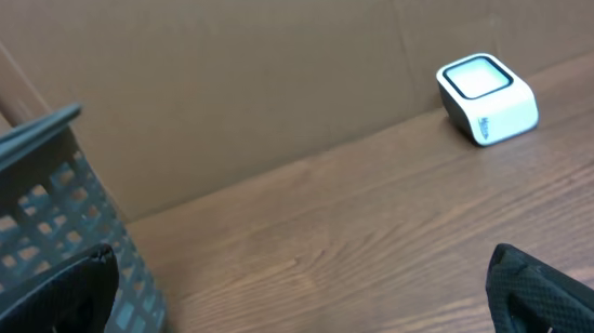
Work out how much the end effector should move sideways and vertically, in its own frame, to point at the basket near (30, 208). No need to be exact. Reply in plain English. It's 0.20m to the left and 0.09m down in the gripper's frame.
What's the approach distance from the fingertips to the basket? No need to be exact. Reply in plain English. It's 0.14m.
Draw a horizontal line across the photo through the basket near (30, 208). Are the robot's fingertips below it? Yes.
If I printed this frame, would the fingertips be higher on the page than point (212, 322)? Yes.
